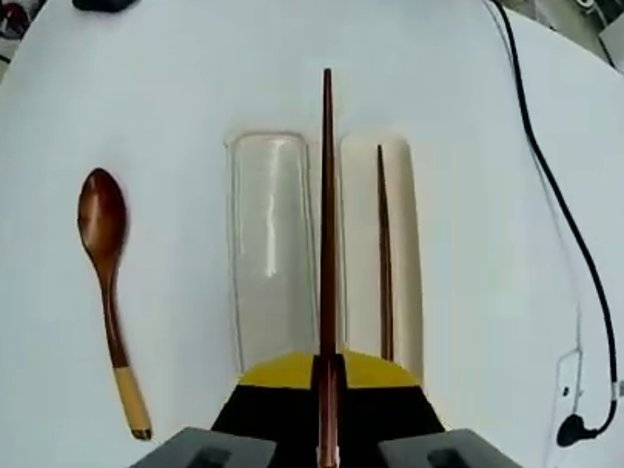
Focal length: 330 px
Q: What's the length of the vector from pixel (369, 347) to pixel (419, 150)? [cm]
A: 15.3
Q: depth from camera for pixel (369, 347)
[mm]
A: 201
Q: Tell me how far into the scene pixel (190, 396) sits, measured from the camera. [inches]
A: 7.2
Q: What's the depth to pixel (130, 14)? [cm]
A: 22.7
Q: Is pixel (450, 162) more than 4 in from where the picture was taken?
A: Yes
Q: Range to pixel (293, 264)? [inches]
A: 8.2
